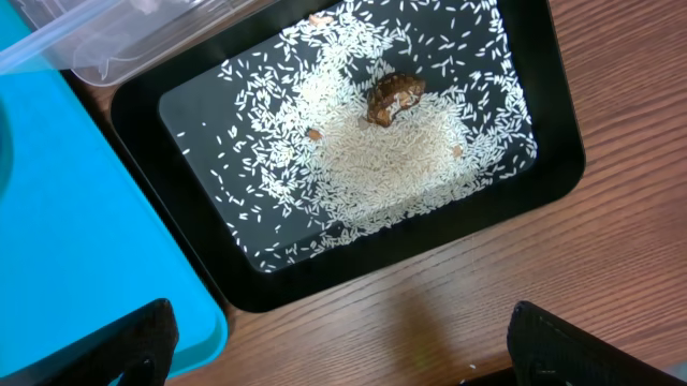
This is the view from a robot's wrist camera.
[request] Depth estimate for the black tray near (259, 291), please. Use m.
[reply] It's about 0.288 m away.
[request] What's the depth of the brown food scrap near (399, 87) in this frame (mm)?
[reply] Roughly 230 mm from the viewpoint.
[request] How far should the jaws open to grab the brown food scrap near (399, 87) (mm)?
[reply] Approximately 26 mm.
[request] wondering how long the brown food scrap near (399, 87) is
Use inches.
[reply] Maybe 1.6 in.
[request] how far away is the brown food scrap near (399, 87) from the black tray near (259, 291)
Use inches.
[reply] Close to 7.6 in.
